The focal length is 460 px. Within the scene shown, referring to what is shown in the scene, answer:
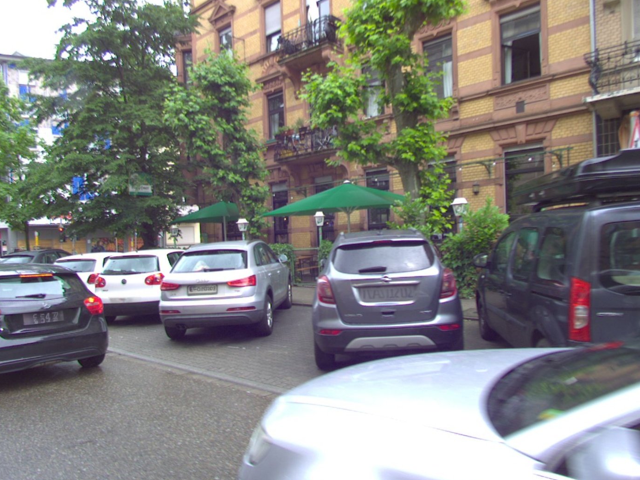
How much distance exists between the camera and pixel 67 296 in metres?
5.55

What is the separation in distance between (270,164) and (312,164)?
2.38 meters

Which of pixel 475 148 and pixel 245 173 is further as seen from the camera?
pixel 245 173

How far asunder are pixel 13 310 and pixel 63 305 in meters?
0.56

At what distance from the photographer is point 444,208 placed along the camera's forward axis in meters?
11.8

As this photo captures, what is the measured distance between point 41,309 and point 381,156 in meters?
8.77

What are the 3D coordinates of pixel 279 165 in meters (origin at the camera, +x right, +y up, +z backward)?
(-1.57, 2.79, -17.81)

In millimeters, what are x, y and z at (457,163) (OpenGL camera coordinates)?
(4153, 2242, -14301)

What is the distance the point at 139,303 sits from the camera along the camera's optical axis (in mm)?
8891

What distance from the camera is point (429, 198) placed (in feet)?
39.3

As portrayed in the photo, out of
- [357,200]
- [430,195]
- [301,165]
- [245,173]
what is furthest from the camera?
[301,165]

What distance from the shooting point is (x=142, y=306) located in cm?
892

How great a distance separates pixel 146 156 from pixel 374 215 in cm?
970

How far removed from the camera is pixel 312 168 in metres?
17.9

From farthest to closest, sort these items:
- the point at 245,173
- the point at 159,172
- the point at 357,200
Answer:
the point at 159,172, the point at 245,173, the point at 357,200

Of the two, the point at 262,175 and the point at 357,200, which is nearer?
the point at 357,200

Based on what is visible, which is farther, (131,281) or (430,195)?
(430,195)

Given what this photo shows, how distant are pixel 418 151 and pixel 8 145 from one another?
20927 millimetres

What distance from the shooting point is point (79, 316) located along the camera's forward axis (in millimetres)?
5581

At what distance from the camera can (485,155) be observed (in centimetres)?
1379

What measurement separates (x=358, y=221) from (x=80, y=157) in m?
10.00

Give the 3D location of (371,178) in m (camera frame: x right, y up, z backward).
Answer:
(1.81, 2.12, -16.51)

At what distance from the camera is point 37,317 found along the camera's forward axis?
5.21 meters
